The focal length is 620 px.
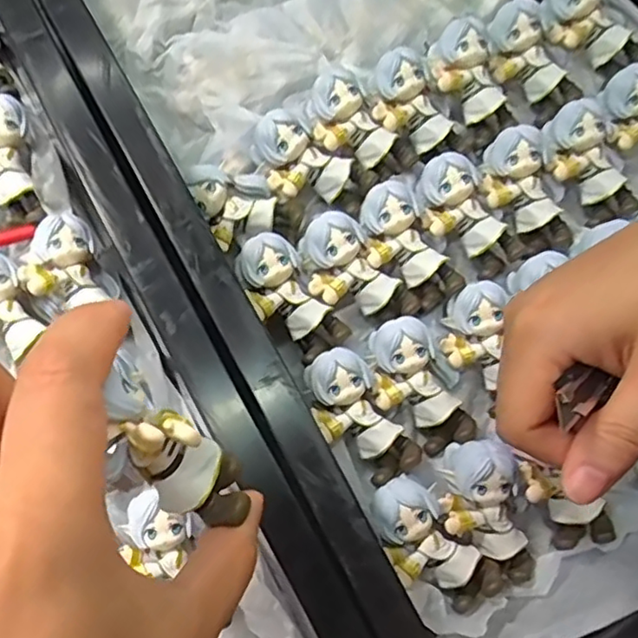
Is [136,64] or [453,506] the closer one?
[453,506]

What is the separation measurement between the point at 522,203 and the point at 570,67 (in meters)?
0.094

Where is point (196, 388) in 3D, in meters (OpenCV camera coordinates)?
(-0.045, 0.026, 0.225)

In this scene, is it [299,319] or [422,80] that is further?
[422,80]

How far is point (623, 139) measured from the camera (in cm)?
34.5

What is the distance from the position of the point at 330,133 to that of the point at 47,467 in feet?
0.784

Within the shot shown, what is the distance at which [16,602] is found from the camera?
0.104 m

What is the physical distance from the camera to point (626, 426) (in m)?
0.195

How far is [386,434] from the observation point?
0.879ft

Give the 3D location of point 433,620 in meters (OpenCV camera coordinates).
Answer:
(0.049, 0.128, 0.253)

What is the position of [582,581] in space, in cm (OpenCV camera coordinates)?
(11.4, 11.3, 26.4)

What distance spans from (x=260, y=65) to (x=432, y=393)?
7.73 inches

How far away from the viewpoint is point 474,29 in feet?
1.096

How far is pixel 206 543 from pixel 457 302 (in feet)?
0.613

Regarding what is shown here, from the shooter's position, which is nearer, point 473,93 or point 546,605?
point 546,605

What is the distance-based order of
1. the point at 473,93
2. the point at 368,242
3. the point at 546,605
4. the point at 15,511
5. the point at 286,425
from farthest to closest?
the point at 473,93
the point at 368,242
the point at 546,605
the point at 286,425
the point at 15,511

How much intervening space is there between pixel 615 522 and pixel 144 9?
349 mm

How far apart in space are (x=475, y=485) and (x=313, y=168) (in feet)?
0.543

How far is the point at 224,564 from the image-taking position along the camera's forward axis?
153 mm

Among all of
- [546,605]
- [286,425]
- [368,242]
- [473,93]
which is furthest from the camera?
[473,93]

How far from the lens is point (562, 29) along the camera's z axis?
1.186 ft

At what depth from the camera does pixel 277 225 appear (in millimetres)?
311

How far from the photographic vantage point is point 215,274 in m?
0.239
